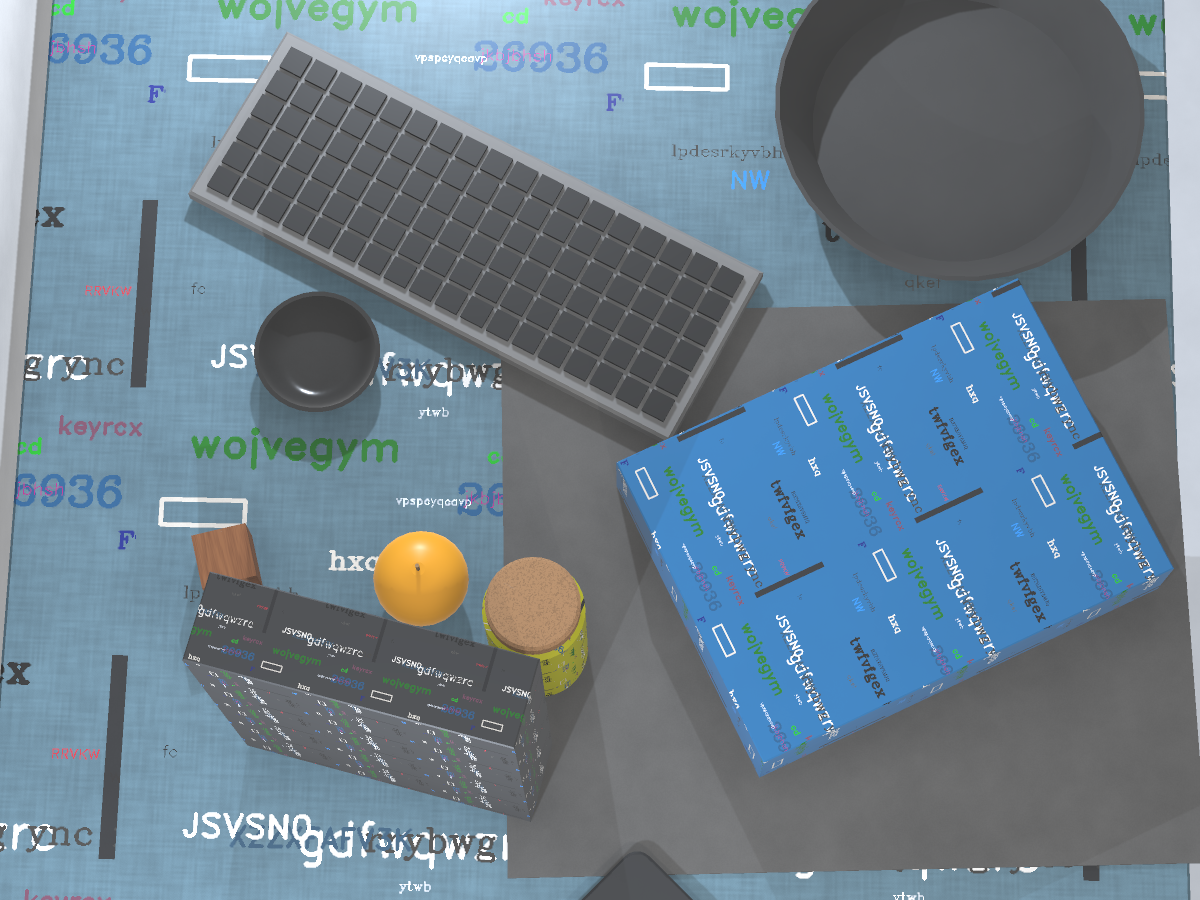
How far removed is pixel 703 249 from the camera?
190.9cm

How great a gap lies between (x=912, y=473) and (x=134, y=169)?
555 millimetres

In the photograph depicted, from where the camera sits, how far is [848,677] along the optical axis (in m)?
1.788

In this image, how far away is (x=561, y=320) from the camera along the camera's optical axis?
1894 millimetres

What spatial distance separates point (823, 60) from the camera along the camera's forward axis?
1.948 metres

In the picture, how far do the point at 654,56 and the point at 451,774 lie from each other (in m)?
0.530

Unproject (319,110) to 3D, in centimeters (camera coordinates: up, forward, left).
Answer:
(22.4, 193.3, 18.5)

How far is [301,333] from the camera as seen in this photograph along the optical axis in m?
1.908

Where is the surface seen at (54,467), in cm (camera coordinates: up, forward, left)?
(-1.1, 189.0, 35.2)

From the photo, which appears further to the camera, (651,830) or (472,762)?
(651,830)

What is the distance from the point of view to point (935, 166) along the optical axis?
193.5cm

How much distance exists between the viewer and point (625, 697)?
184.7 centimetres

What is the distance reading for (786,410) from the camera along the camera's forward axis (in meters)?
1.832

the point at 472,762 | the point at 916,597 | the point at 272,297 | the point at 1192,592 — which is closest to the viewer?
the point at 472,762

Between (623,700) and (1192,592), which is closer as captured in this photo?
(623,700)

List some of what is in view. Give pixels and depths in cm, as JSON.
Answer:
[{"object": "jar", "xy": [539, 618], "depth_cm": 171.4}, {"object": "cube", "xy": [227, 554], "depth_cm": 183.9}]

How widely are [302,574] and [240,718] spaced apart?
0.539 ft

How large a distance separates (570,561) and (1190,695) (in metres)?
0.400
